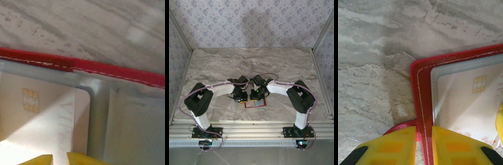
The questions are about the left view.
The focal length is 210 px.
How far off is the pale chip-faced credit card at (41, 116) from whoever took this picture? Roughly is fine.
=> 0.09 m
How far off is the surface at (18, 126) from whoever took this picture? Roughly is fine.
=> 0.10 m
How far off is the surface at (125, 50) from whoever took this picture? Roughly is fine.
=> 0.07 m
How far off is the surface at (73, 161) from whoever took this picture? Roughly is fine.
=> 0.08 m
How far off is the surface at (78, 71) from whoever took this picture? Roughly is fine.
=> 0.08 m
